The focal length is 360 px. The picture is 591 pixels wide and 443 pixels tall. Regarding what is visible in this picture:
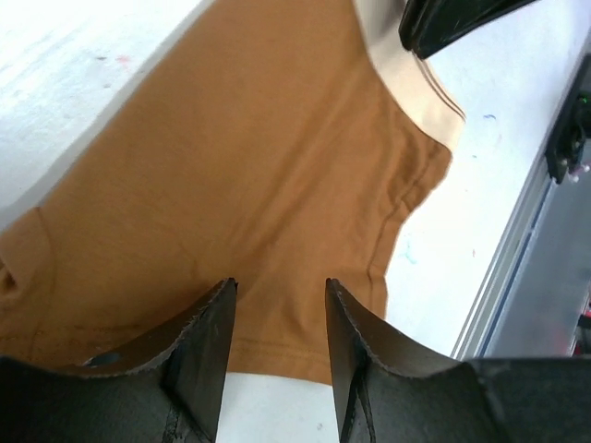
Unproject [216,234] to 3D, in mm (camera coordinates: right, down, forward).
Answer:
(-37, 4, 155)

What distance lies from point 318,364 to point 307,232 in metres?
0.080

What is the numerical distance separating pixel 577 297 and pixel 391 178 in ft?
2.406

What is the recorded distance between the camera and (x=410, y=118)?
0.233m

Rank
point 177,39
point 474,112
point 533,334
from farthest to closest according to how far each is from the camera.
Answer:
point 533,334, point 474,112, point 177,39

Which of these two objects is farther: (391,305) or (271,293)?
(391,305)

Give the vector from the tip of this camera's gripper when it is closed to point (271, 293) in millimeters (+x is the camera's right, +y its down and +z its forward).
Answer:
(-7, 11, 34)

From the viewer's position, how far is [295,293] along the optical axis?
19.1 cm

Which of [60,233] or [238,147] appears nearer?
[60,233]

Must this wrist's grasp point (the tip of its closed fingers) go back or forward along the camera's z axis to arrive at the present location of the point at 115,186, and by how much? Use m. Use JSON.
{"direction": "back", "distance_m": 0.024}

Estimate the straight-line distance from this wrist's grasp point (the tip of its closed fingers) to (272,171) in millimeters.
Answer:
55

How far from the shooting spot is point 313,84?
180mm

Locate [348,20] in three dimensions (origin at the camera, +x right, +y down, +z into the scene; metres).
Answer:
(0.025, -0.108, 0.189)

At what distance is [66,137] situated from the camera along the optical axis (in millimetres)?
116

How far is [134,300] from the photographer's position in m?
0.133

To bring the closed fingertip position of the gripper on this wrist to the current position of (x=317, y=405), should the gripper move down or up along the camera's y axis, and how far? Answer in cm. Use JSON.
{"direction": "down", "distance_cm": 8.9}

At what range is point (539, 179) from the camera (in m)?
0.465

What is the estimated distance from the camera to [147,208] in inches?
5.21

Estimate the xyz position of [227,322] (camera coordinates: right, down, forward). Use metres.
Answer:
(-0.025, 0.034, 0.124)

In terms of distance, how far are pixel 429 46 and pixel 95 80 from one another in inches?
5.64

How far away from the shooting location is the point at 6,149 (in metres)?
0.107

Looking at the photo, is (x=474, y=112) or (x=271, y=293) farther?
(x=474, y=112)

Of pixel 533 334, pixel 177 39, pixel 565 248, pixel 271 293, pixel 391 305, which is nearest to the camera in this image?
pixel 177 39

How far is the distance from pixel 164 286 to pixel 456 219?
0.864ft

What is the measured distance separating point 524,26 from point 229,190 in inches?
14.77

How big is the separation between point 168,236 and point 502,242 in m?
0.383

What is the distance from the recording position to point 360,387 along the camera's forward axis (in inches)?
2.80
